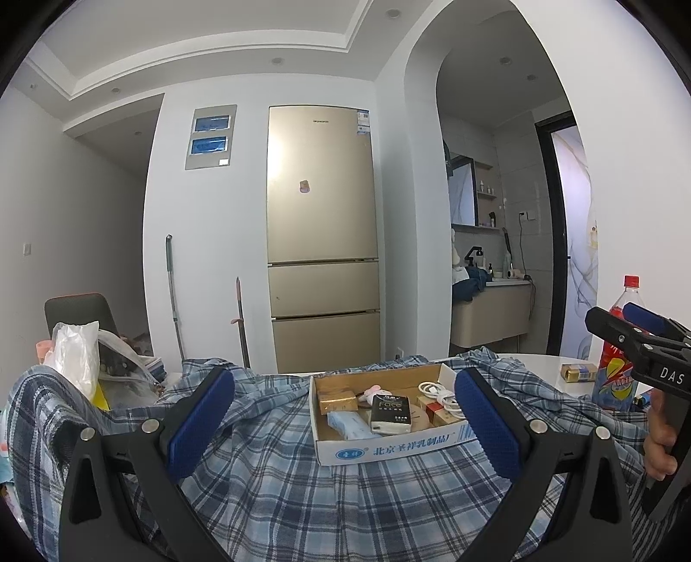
| point (448, 145) distance from lens | 1.86 m |
| dist point (434, 110) to the black tissue pack at (391, 412) | 1.74 m |
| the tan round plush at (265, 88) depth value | tan round plush not visible |
| point (239, 351) z-depth | 1.62 m |
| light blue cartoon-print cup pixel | not in frame |
| camera-to-light blue pack at (350, 425) distance | 0.29 m |
| pixel of the gold fridge | (321, 238) |
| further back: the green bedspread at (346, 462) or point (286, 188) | green bedspread not visible |
